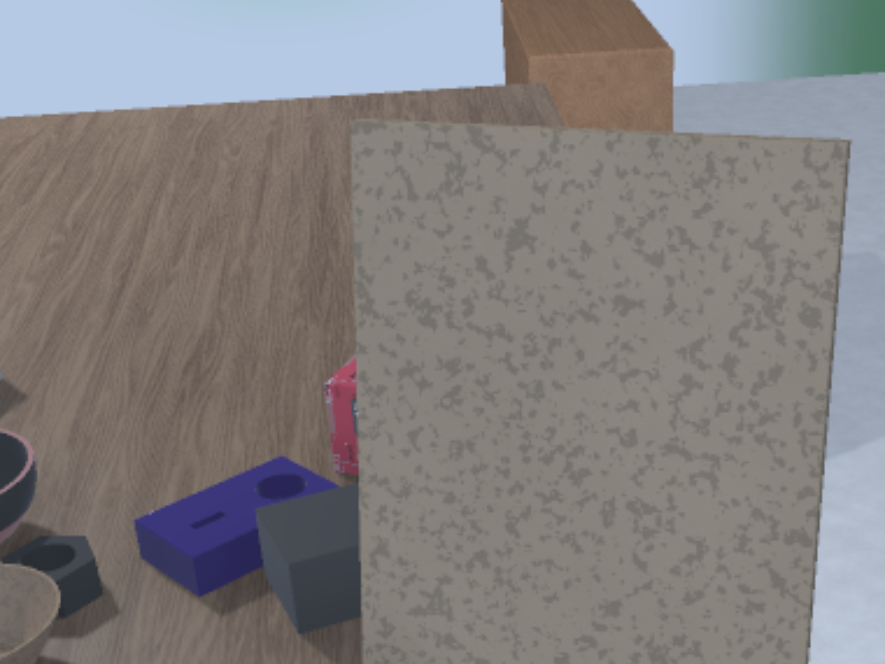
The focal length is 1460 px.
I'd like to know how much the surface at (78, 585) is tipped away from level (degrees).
89
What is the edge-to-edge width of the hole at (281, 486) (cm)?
2.6
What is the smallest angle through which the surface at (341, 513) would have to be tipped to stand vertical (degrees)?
90
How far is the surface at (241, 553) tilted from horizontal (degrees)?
90
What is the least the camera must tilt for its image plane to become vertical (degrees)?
23
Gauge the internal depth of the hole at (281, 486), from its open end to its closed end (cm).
1.2
